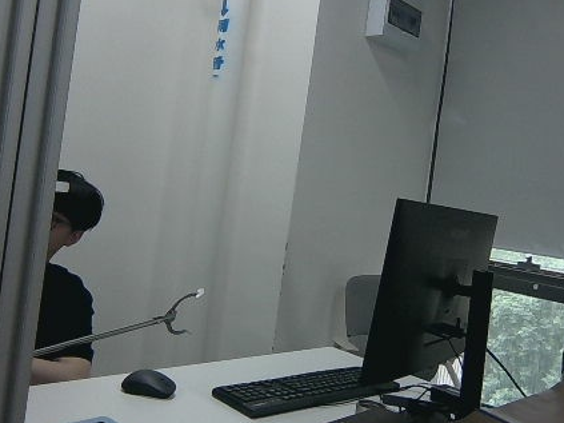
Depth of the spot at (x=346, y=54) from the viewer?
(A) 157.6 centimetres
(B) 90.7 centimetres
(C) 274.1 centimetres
(C)
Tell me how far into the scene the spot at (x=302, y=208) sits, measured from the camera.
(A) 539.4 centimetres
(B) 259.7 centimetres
(B)
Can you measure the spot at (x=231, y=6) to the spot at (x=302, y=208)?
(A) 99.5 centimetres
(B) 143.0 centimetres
(A)
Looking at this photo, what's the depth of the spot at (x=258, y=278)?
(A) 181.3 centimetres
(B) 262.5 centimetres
(B)
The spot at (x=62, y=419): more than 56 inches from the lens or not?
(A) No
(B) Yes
(A)
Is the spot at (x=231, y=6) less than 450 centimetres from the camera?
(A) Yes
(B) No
(A)
